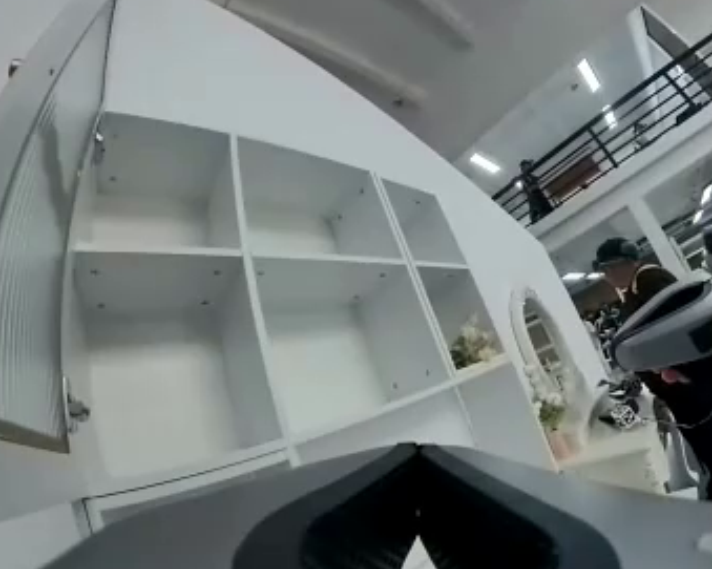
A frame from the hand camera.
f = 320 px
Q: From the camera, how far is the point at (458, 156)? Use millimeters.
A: 5180 millimeters
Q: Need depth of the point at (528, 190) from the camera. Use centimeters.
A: 429.2 centimeters
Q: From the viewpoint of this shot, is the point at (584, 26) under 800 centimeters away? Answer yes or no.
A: yes
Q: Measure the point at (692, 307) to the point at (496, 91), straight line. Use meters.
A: 5.686 meters
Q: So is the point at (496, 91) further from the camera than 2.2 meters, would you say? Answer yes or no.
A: yes
